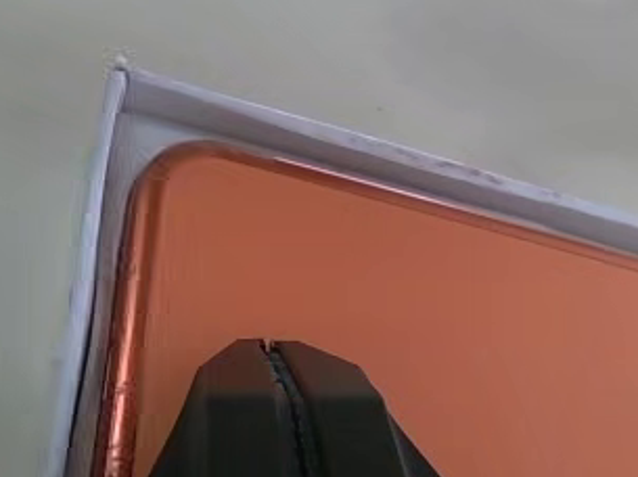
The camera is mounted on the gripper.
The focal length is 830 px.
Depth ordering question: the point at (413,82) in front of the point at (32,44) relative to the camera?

no

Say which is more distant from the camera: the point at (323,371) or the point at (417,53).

the point at (417,53)

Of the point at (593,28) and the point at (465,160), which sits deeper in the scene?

the point at (593,28)

